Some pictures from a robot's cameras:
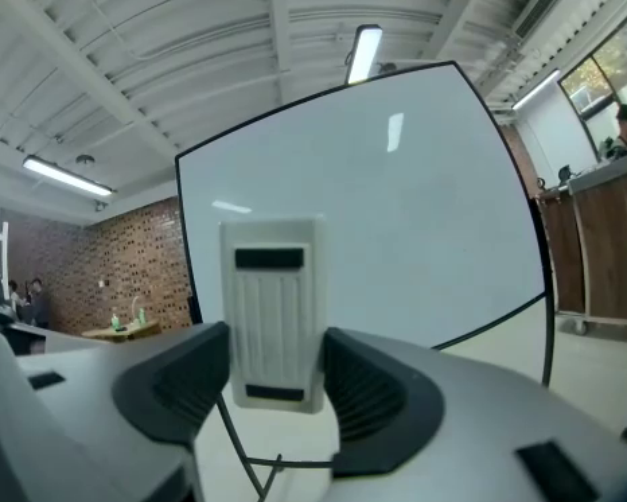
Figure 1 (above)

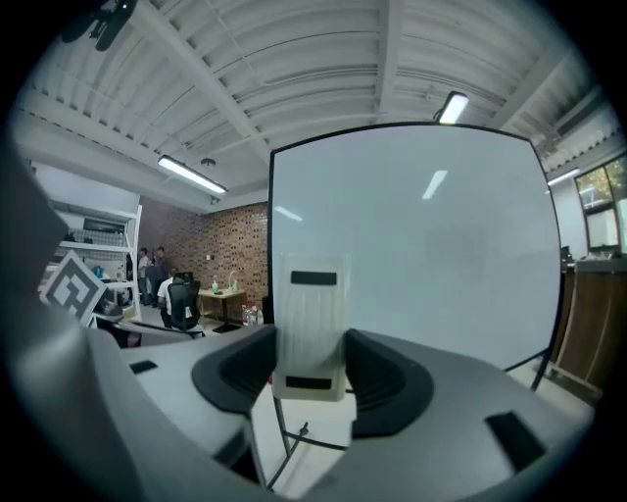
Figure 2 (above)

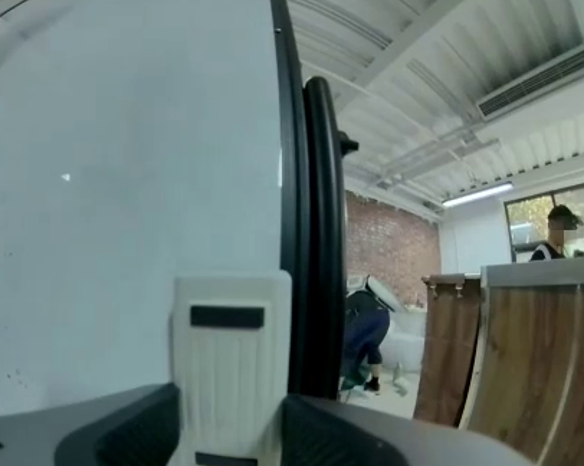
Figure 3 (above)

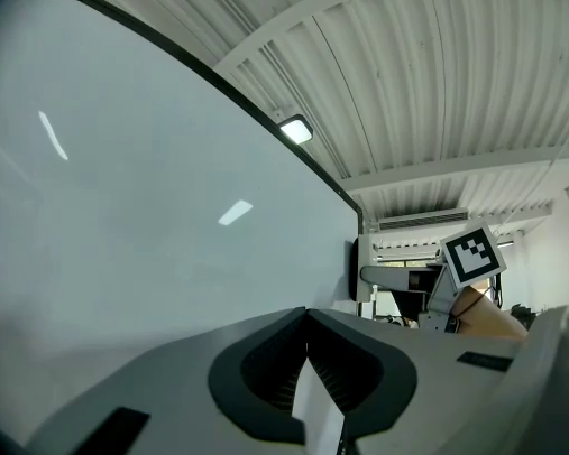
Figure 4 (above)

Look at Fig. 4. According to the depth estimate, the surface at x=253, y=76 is 1086 mm from the camera.
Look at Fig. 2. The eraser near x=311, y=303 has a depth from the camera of 96 mm.
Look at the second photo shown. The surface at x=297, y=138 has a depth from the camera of 1818 mm.
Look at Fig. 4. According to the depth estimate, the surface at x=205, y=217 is 158 mm from the camera.
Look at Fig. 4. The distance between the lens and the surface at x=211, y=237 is 158 mm.
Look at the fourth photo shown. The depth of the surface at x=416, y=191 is 1944 mm.
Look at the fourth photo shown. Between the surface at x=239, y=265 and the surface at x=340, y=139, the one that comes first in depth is the surface at x=239, y=265.
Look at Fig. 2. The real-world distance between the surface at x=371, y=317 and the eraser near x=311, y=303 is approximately 364 mm.
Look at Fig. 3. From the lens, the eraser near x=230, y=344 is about 75 mm away.
